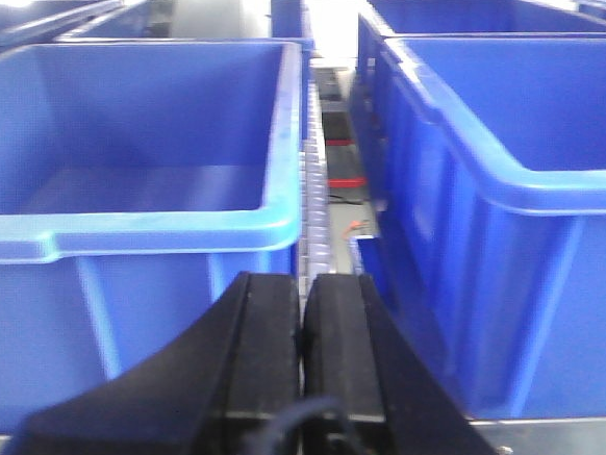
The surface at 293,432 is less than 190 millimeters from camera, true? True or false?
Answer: True
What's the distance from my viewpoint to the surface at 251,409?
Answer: 3 inches
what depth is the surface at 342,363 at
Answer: 3 inches
